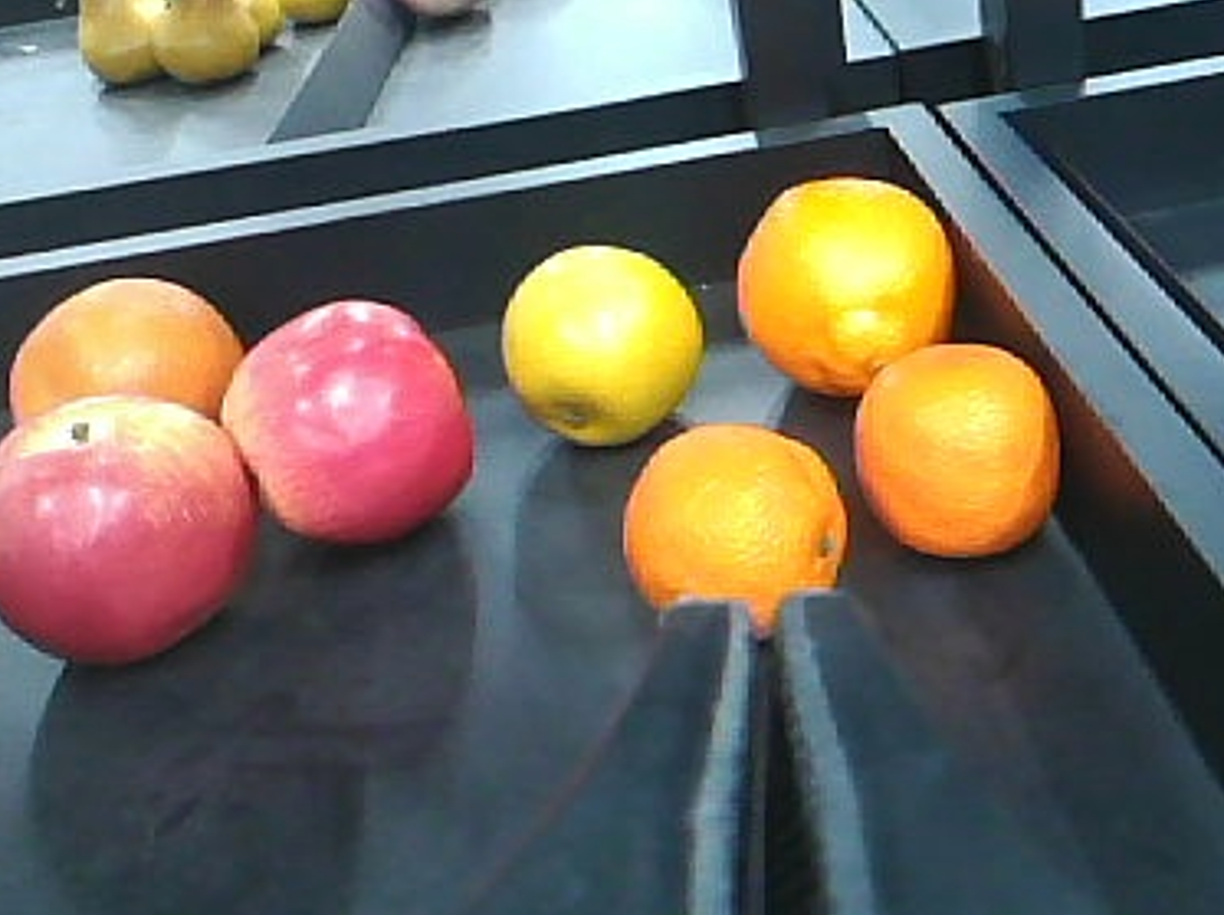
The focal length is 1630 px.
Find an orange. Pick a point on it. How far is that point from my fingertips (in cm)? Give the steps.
Where the fingertips would meet: at (782, 726), depth: about 12.0 cm
Orange: at (733, 526), depth: about 52.4 cm
Forward = object depth - fingertip depth = 52.4 - 12.0 = 40.4 cm
Right of the fingertips: about -1.6 cm
Down from the fingertips: about 3.7 cm
Straight-line distance = sqrt(forward^2 + right^2 + down^2) = sqrt(40.4^2 + (-1.6)^2 + 3.7^2) = 40.6 cm
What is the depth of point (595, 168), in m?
0.814
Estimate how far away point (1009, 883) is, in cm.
8.1
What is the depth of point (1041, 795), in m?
0.480
